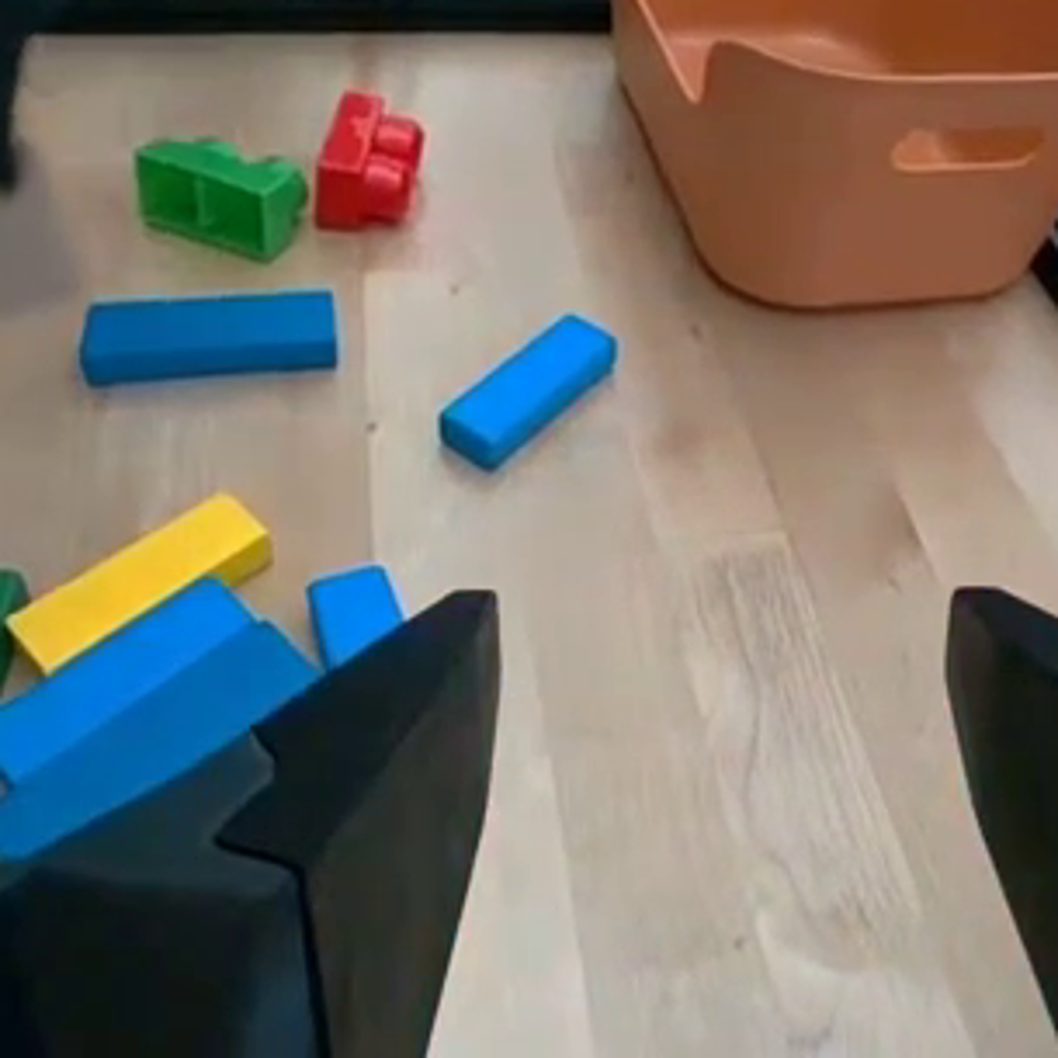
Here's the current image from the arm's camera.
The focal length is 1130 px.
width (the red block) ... 40 millimetres
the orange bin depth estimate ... 618 millimetres
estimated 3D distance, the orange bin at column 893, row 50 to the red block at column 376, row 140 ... 299 millimetres
